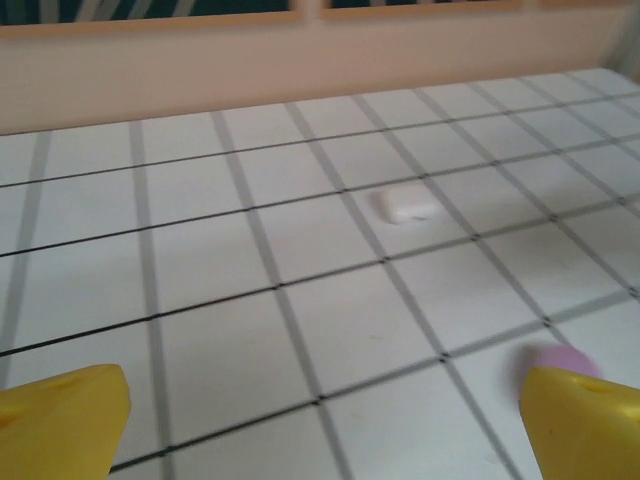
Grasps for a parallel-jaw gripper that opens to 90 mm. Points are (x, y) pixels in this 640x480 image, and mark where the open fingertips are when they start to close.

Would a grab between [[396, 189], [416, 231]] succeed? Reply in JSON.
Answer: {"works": true}

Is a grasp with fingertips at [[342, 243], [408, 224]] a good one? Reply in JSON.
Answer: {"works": false, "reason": "finger_hits_object"}

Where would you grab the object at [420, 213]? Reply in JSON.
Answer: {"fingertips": [[401, 185], [437, 232]]}

